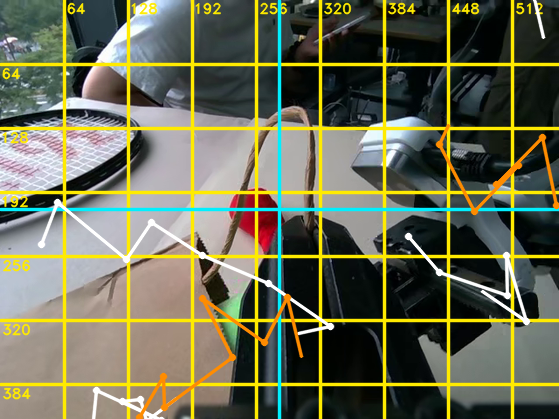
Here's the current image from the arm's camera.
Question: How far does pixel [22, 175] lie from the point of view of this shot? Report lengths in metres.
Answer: 0.389

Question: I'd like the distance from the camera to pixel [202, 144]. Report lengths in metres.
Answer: 0.495

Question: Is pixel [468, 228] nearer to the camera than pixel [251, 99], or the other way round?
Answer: pixel [468, 228]

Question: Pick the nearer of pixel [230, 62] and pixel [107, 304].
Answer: pixel [107, 304]

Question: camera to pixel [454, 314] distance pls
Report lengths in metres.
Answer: 0.148

